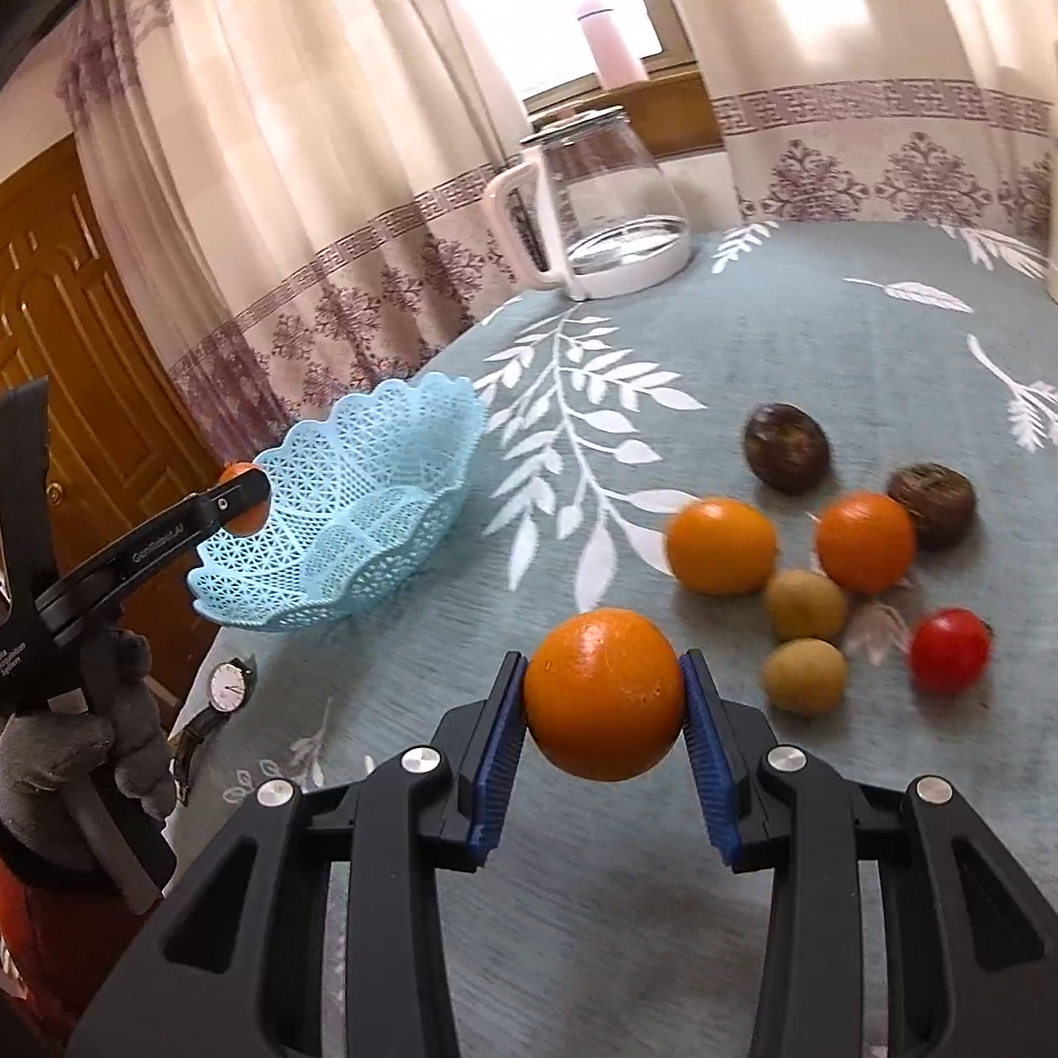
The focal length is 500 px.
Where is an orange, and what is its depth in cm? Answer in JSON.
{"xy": [601, 688], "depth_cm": 10.0}
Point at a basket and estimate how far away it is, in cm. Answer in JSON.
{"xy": [370, 487], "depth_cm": 33.8}
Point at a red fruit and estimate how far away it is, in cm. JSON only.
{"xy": [949, 652], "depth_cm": 12.7}
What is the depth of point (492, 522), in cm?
27.6
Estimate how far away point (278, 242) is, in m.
0.762
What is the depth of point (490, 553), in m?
0.259
